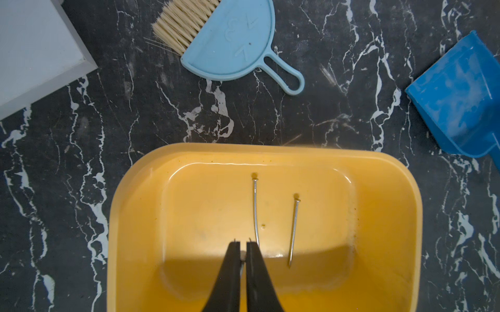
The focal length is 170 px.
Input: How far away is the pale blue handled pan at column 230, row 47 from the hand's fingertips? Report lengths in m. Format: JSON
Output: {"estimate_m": 0.174}
